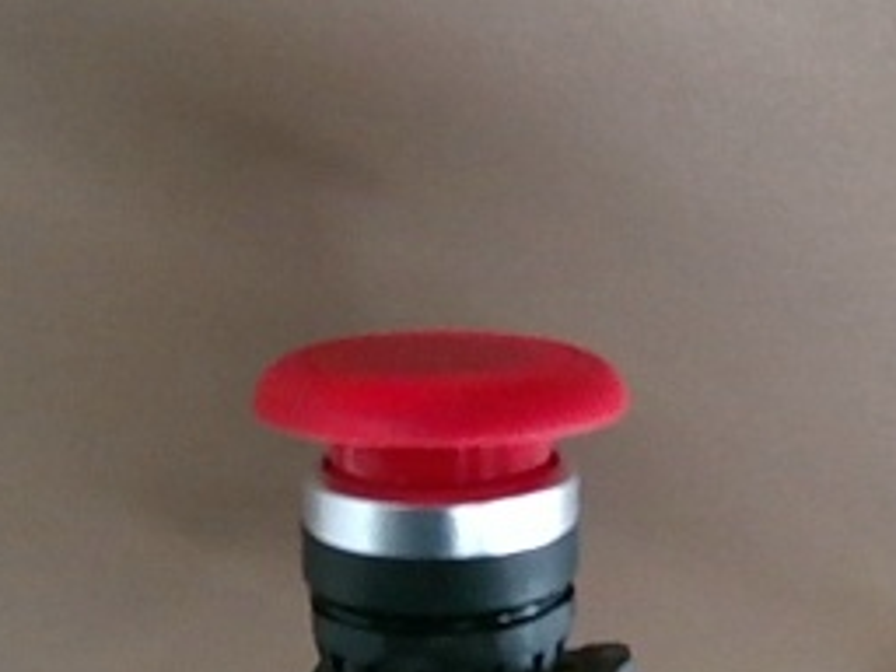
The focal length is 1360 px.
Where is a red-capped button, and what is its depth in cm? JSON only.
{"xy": [414, 411], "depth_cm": 13.0}
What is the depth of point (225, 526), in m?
0.28
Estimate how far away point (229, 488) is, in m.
0.28
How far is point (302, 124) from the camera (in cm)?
25.9
